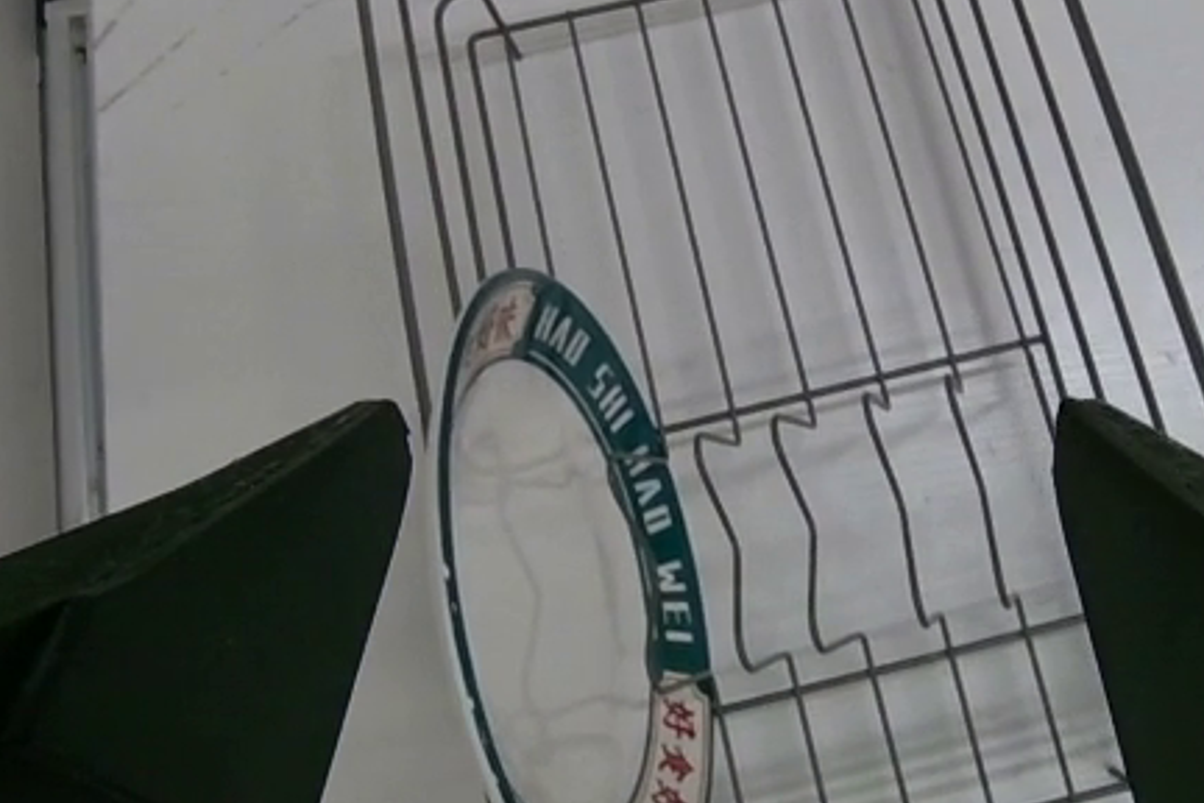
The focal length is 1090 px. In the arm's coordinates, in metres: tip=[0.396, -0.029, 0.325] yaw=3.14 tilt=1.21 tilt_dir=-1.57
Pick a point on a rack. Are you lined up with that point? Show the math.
Rack: at (745, 65)
Where the gripper would land if lowered vertically: (760, 582)
Gap right in the image ≈ -0.004 m
Gap up in the image ≈ 0.229 m
Image right, in the arm's axes = (cos(yaw), sin(yaw)) = (cos(3.14), sin(3.14)) = (-1.000, 0.002)
Image up, in the arm's axes = (-sin(yaw), cos(yaw)) = (-0.002, -1.000)
Move = gap right · image right + gap up · image up = -0.004 · (-1.000, 0.002) + 0.229 · (-0.002, -1.000) = (0.004, -0.229) m
Target = tip + move = (0.396, -0.029) + (0.004, -0.229) = (0.400, -0.258) m
Length of the move = √(0.004² + (-0.229)²) = 0.229 m
Lined up (within 0.02 m)? 0.229 ≥ 0.02, so no
